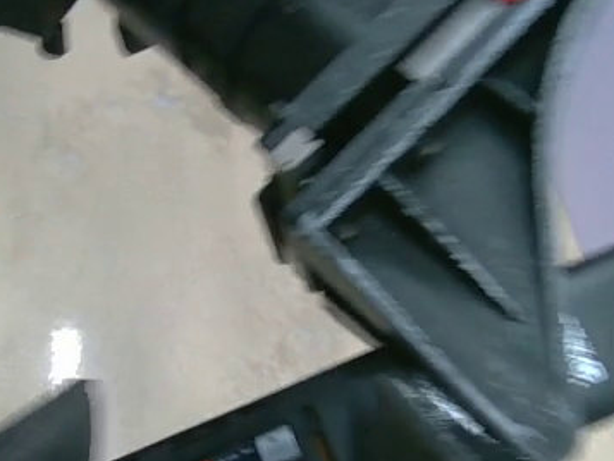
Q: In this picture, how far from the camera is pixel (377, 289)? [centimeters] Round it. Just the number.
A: 16
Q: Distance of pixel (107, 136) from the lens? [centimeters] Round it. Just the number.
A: 54
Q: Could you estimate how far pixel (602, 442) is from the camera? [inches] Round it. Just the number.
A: 24
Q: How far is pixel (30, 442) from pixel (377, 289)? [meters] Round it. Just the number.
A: 0.09
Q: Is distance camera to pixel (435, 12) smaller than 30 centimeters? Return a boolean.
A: True
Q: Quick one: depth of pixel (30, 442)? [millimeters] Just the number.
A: 97
